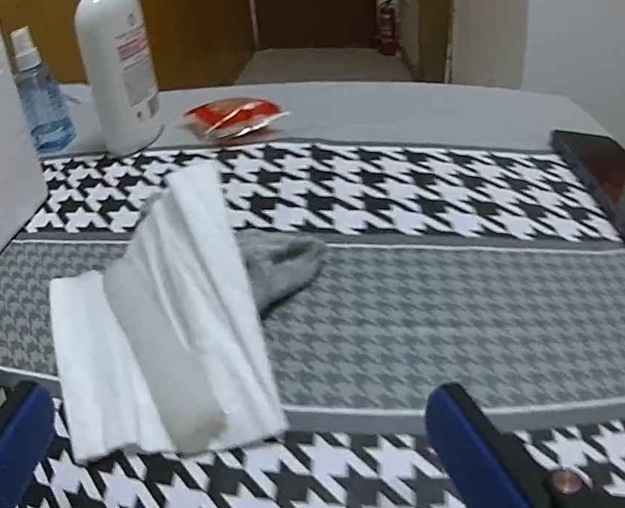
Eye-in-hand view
What's the camera's distance to point (291, 324)? 20.5 centimetres.
Report the depth value at point (275, 316). 20.8 centimetres.
What is the range offset of point (219, 24) behind point (204, 244)? 229.6 centimetres.
Find the distance between point (521, 281) and the camera. 22.3 centimetres.
Work out how far point (548, 43) is from the camera's viewpoint. 105.3 centimetres.
What's the distance from my viewpoint to point (374, 2)? 329.8 centimetres.
If you stretched a string from point (204, 244) straight to point (374, 2), how long would it be? 379.0 centimetres.
